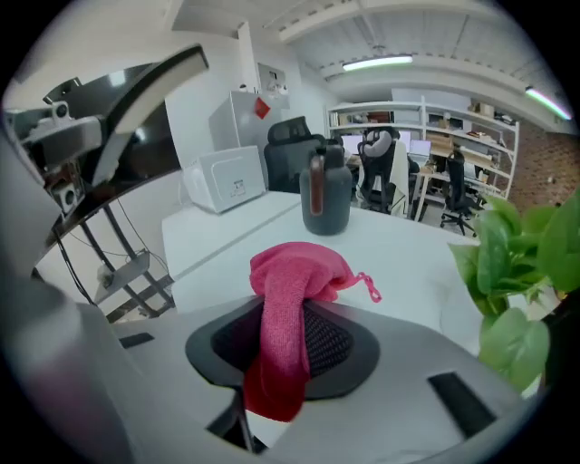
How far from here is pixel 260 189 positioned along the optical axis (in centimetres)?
69.8

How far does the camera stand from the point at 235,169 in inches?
21.90

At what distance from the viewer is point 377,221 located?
0.383 meters

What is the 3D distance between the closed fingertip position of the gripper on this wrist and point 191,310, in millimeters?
229

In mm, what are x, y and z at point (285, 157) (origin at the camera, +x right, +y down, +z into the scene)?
(-5, -564, 983)

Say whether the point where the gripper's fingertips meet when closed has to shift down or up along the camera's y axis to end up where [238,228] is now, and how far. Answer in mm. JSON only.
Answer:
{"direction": "up", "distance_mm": 58}

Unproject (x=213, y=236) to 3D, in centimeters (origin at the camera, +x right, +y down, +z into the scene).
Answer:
(-24.2, 1.9, 42.9)

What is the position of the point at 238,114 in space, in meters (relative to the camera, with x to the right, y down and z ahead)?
(-0.356, -0.882, 0.831)

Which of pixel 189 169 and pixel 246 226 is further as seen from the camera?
pixel 189 169

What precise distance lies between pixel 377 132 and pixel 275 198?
48.30 inches

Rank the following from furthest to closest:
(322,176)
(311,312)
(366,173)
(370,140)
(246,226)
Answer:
(366,173) > (370,140) > (246,226) > (322,176) > (311,312)

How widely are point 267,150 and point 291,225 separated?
888 millimetres

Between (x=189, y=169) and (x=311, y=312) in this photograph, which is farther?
(x=189, y=169)

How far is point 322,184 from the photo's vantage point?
0.249 metres

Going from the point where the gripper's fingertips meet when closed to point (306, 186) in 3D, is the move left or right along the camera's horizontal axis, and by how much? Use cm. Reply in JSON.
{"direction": "right", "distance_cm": 5.7}

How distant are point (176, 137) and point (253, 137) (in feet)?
2.586

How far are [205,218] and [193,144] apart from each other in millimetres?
1103

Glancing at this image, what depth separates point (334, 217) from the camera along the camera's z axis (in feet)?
1.064

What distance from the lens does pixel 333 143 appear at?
5.822ft

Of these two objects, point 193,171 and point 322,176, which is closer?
point 322,176

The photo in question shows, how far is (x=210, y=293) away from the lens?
24.7cm

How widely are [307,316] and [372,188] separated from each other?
5.348 feet

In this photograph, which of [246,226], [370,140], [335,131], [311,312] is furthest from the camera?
[335,131]

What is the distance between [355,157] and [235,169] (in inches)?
89.19

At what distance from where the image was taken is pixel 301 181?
0.335 m

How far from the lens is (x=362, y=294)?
0.204 m

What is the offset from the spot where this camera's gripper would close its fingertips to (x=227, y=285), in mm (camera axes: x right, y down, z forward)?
(-112, 62, 153)
